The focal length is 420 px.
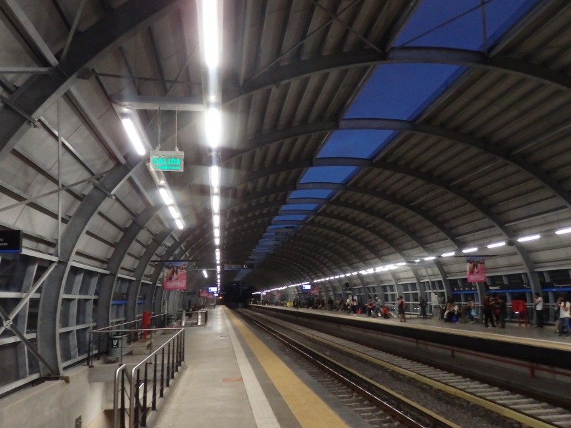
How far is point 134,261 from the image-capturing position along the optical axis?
2098 cm

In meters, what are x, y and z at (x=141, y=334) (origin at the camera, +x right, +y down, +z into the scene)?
(-6.59, 5.57, 19.46)

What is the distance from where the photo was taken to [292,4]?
9122mm

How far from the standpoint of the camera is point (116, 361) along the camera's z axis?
14093 millimetres

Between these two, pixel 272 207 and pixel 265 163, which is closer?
pixel 265 163

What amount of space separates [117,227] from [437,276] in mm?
21860

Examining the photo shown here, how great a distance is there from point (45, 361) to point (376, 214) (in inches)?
854

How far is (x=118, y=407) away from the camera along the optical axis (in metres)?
4.95

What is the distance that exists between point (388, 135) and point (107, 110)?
39.4 ft

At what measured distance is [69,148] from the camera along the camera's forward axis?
9390 mm

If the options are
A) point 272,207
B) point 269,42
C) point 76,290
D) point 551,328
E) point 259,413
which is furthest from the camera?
point 272,207

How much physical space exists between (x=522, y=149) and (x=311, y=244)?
1093 inches

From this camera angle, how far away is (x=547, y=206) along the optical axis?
1820 centimetres

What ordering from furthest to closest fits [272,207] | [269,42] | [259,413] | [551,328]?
[272,207]
[551,328]
[269,42]
[259,413]

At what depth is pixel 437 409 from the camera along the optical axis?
8.28 metres

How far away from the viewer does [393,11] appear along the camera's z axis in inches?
396

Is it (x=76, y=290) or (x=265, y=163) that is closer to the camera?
(x=76, y=290)

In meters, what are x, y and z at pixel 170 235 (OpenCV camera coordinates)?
(-6.09, 1.17, 22.59)

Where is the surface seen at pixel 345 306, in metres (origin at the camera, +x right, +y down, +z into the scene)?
(6.35, 9.71, 43.52)

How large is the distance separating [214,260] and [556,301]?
3087 centimetres

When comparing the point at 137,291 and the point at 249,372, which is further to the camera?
the point at 137,291

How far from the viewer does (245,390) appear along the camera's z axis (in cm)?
899

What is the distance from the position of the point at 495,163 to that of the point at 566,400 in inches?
456
